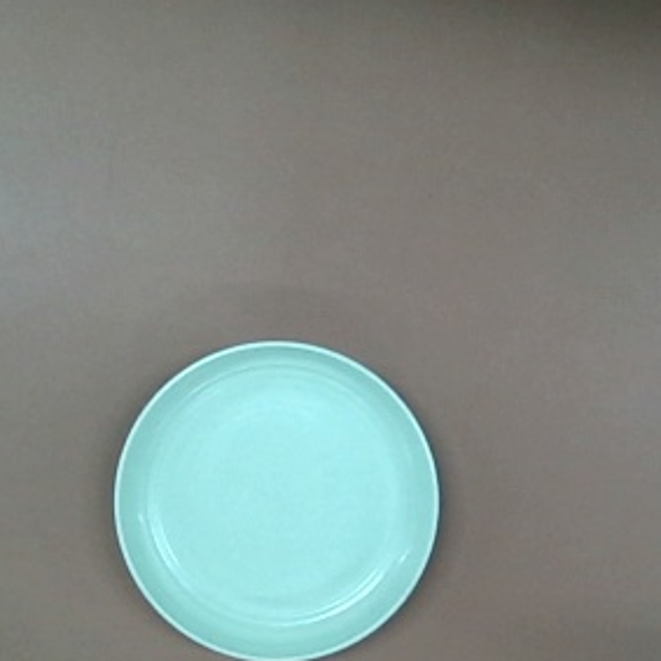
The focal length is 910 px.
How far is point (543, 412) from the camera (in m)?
0.581
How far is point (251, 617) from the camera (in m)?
0.576
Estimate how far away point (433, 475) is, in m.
0.559
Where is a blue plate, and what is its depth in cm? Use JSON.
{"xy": [279, 501], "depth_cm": 57.6}
